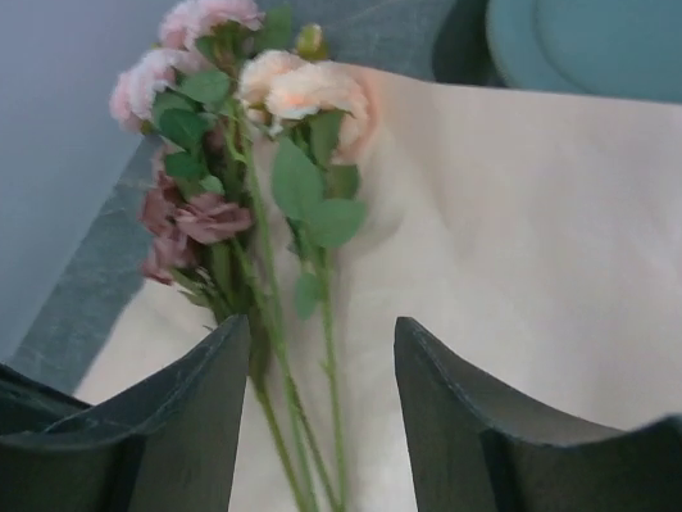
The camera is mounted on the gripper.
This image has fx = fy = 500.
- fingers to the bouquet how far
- approx. 0.342 meters
